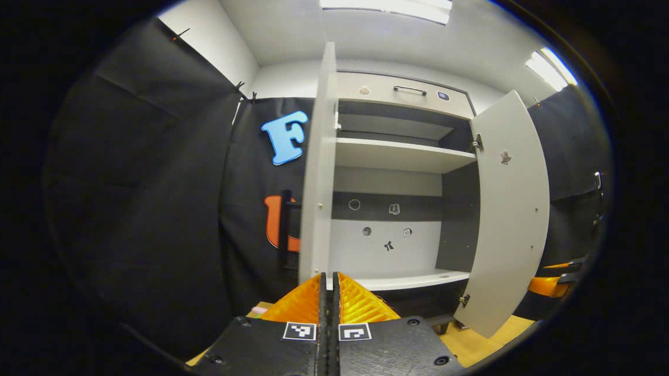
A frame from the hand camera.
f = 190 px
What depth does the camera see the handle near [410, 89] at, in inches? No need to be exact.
The depth is 19 inches.
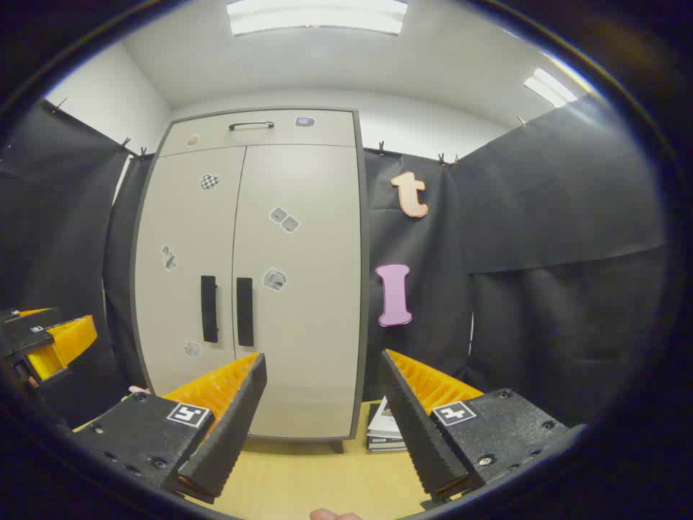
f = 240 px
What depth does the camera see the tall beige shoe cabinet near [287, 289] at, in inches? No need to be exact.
The depth is 17 inches.
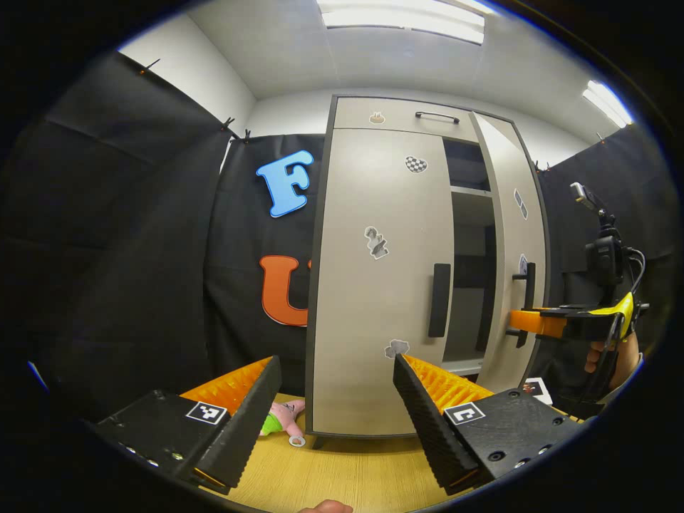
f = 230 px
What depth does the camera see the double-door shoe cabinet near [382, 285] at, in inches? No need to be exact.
The depth is 15 inches.
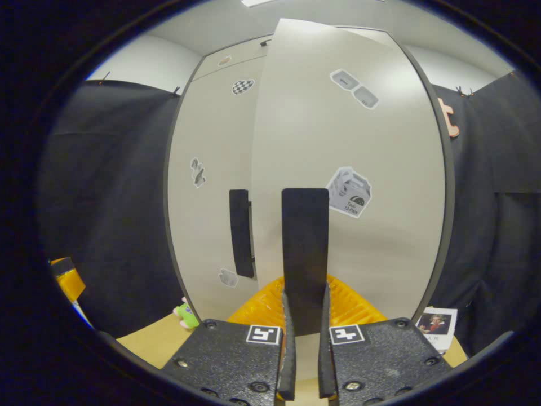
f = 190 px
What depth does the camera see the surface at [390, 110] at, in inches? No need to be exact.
The depth is 6 inches.
